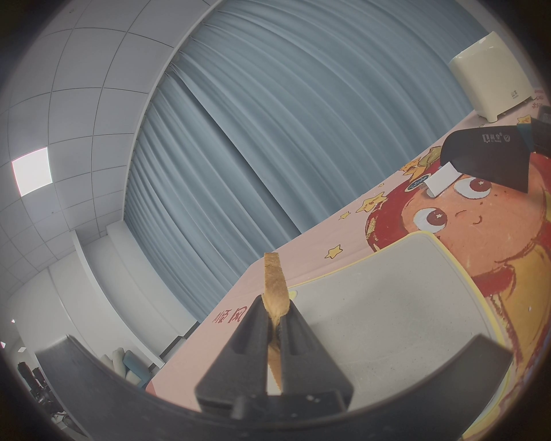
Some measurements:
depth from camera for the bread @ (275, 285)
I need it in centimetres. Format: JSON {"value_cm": 8.2}
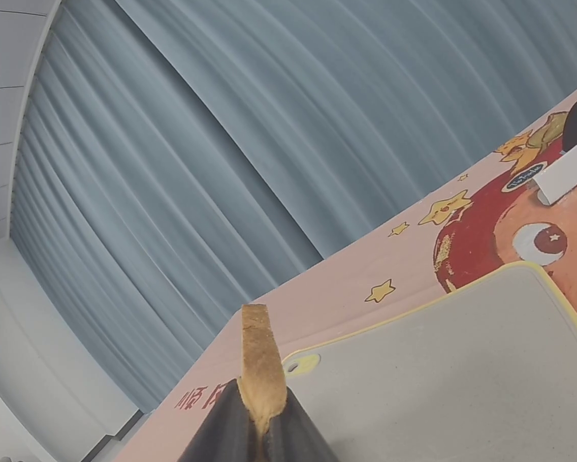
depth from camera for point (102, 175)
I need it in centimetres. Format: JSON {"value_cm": 134.2}
